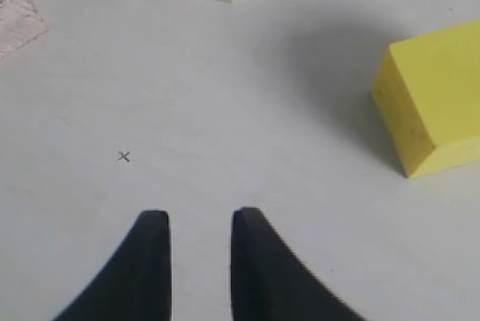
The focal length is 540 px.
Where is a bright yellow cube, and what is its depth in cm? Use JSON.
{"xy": [459, 93], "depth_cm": 27.1}
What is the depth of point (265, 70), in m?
0.360
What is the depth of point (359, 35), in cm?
36.0
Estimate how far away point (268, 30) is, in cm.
37.2
